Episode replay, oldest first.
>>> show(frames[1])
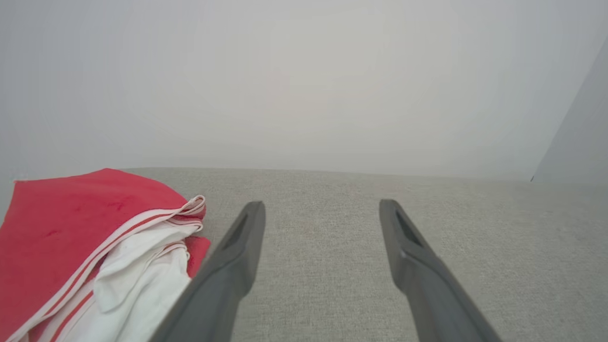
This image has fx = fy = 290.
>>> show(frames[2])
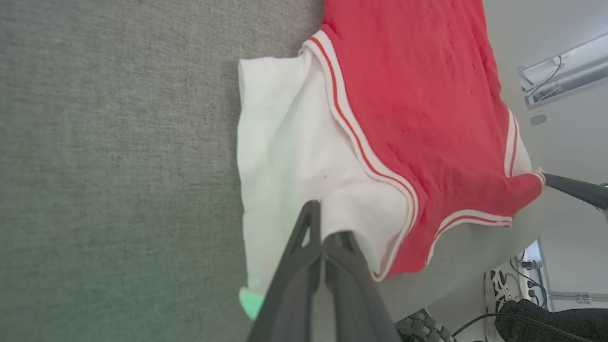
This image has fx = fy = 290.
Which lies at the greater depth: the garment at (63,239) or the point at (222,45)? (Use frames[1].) The point at (222,45)
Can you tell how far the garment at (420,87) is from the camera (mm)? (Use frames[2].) 234 mm
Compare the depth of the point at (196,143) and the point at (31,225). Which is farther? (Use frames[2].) The point at (196,143)
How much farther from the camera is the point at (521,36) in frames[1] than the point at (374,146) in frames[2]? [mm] 346 mm
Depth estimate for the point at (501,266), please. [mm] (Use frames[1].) 282 mm
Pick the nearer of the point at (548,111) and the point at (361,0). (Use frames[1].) The point at (361,0)
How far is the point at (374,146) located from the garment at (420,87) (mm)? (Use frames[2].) 92 mm
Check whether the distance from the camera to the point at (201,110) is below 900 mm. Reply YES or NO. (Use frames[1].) YES
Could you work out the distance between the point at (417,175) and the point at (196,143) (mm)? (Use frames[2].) 148 mm
